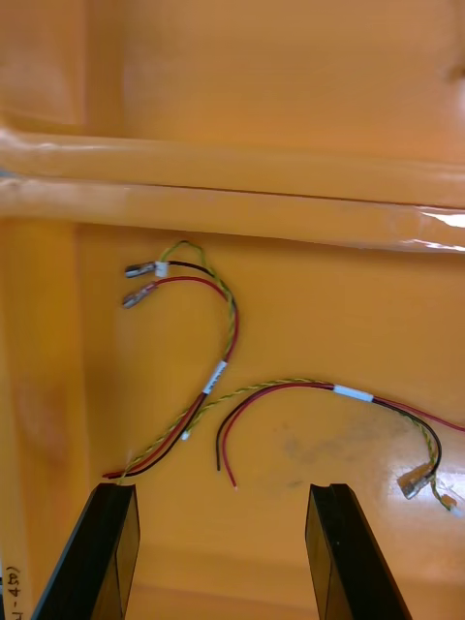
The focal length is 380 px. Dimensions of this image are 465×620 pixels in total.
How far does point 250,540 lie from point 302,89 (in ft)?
0.910

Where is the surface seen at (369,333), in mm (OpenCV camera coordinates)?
(81, 14, 213)

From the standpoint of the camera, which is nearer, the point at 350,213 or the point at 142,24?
the point at 350,213

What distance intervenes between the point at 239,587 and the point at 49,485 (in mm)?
164

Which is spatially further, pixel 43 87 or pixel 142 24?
pixel 142 24

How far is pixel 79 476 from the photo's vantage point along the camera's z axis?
0.827 ft

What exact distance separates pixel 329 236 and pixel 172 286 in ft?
0.336

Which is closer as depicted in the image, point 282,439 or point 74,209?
point 74,209

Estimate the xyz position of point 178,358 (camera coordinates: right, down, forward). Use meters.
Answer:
(-0.027, 0.029, 0.227)

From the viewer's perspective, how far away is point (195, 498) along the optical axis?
256mm

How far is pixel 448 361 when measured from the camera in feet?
0.704

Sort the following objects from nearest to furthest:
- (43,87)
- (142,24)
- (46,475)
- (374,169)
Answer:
(374,169), (43,87), (142,24), (46,475)

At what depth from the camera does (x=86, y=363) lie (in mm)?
233

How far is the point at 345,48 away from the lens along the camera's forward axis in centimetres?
17.5

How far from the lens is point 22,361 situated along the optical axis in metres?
0.175

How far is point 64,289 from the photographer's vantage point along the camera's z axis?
0.684ft

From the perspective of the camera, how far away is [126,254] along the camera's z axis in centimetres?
21.2

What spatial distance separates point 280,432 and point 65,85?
21.9cm

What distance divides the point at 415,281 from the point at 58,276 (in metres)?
0.189

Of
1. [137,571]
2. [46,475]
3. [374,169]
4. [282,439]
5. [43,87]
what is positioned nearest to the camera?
[374,169]

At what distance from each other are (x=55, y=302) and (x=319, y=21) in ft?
0.610

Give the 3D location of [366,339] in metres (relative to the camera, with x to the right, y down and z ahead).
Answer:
(0.080, 0.017, 0.214)

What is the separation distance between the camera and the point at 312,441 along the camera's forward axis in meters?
0.236
